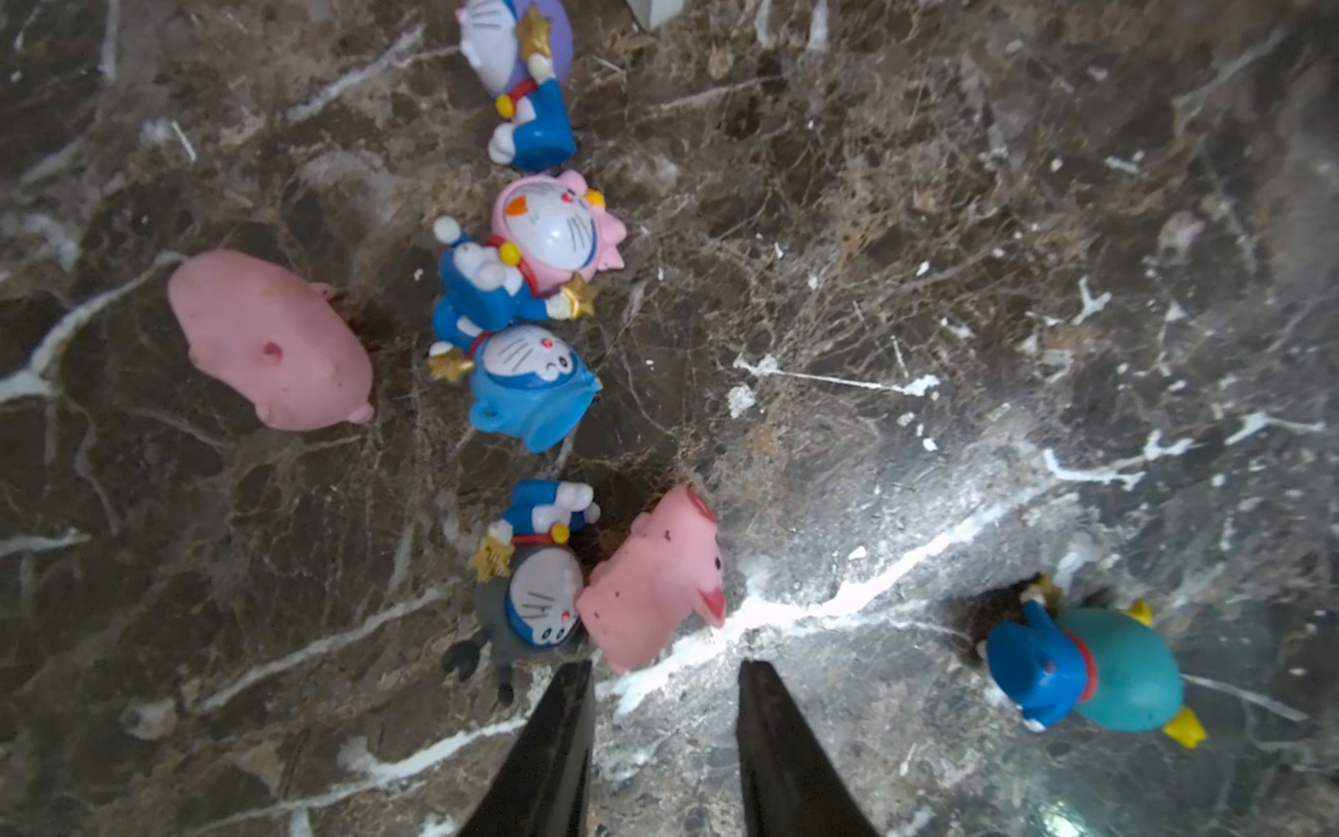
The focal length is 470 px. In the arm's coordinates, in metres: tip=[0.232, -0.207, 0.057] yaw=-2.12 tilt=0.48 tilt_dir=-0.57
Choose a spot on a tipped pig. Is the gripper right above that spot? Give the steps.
Tipped pig: pixel (660, 572)
Going straight down, the gripper lands at: (664, 636)
Offset right in the image ≈ 0.000 m
Offset up in the image ≈ 0.015 m
Image right, in the arm's axes = (cos(yaw), sin(yaw)) = (cos(-2.12), sin(-2.12)) = (-0.522, -0.853)
Image up, in the arm's axes = (-sin(yaw), cos(yaw)) = (0.853, -0.522)
Move = offset right · image right + offset up · image up = 0.000 · (-0.522, -0.853) + 0.015 · (0.853, -0.522) = (0.013, -0.008) m
Target = tip + move = (0.232, -0.207) + (0.013, -0.008) = (0.245, -0.215) m
Distance to move = √(0.013² + (-0.008)²) = 0.015 m
Lined up (within 0.02 m)? 0.015 < 0.02, so yes
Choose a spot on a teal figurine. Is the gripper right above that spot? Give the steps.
Teal figurine: pixel (1086, 670)
Going straight down, the gripper lands at: (664, 636)
Offset right in the image ≈ 0.112 m
Offset up in the image ≈ -0.013 m
Image right, in the arm's axes = (cos(yaw), sin(yaw)) = (cos(-2.12), sin(-2.12)) = (-0.522, -0.853)
Image up, in the arm's axes = (-sin(yaw), cos(yaw)) = (0.853, -0.522)
Move = offset right · image right + offset up · image up = 0.112 · (-0.522, -0.853) + (-0.013) · (0.853, -0.522) = (-0.070, -0.089) m
Target = tip + move = (0.232, -0.207) + (-0.070, -0.089) = (0.162, -0.296) m
Distance to move = √((-0.070)² + (-0.089)²) = 0.113 m
Lined up (within 0.02 m)? 0.113 ≥ 0.02, so no
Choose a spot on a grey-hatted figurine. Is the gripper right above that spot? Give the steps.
Grey-hatted figurine: pixel (539, 595)
Going straight down, the gripper lands at: (664, 636)
Offset right in the image ≈ -0.031 m
Offset up in the image ≈ 0.009 m
Image right, in the arm's axes = (cos(yaw), sin(yaw)) = (cos(-2.12), sin(-2.12)) = (-0.522, -0.853)
Image up, in the arm's axes = (-sin(yaw), cos(yaw)) = (0.853, -0.522)
Move = offset right · image right + offset up · image up = -0.031 · (-0.522, -0.853) + 0.009 · (0.853, -0.522) = (0.024, 0.022) m
Target = tip + move = (0.232, -0.207) + (0.024, 0.022) = (0.256, -0.185) m
Distance to move = √(0.024² + 0.022²) = 0.033 m
Lined up (within 0.02 m)? 0.033 ≥ 0.02, so no
